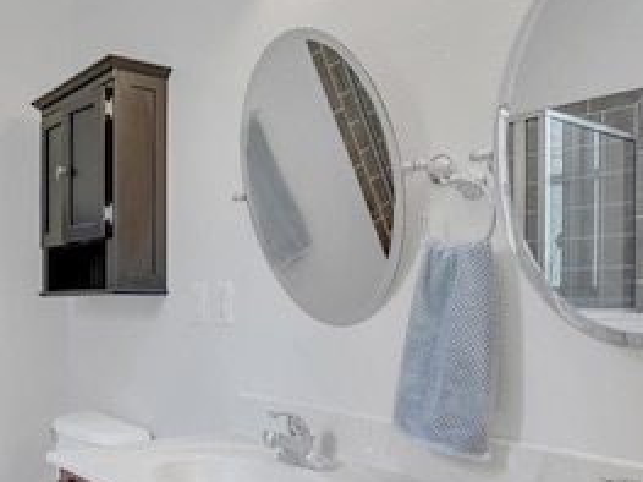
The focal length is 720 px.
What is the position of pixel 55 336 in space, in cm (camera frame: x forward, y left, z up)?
(281, 111, -39)

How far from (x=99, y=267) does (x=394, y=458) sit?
133 cm

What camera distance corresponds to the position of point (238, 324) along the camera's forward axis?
2.04 metres

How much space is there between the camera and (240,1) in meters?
2.13

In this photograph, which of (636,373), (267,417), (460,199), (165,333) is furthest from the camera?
(165,333)

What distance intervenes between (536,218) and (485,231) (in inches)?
4.2

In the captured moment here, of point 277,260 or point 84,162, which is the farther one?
point 84,162

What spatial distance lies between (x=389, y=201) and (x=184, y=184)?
2.61 ft

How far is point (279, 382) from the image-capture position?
1.90m

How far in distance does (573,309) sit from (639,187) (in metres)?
0.23

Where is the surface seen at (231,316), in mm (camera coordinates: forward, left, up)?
(2063, 267, -220)

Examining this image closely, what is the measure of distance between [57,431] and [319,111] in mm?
1408

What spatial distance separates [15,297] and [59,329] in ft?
0.76

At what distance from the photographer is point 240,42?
2121mm

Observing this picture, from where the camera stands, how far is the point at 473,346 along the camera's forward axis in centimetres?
146

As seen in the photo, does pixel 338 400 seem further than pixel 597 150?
Yes

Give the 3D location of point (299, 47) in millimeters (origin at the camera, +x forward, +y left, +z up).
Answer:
(1933, 73, 492)

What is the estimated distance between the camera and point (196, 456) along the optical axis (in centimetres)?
171

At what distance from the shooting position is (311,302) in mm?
1851

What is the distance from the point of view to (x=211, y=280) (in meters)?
2.13

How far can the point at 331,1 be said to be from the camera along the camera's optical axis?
6.15 ft

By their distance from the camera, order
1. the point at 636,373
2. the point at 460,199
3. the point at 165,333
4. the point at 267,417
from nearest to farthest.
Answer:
the point at 636,373 → the point at 460,199 → the point at 267,417 → the point at 165,333

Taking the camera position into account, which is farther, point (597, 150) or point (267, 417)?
point (267, 417)
